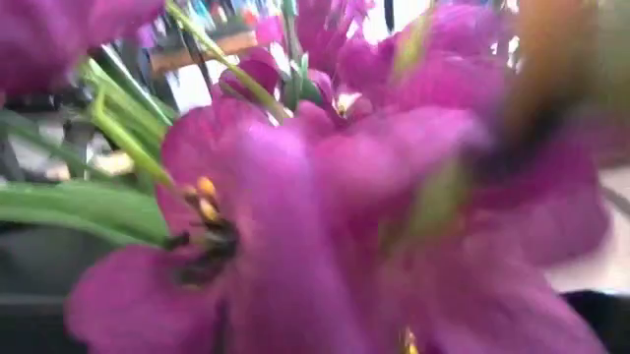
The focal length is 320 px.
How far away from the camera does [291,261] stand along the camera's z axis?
5.6cm
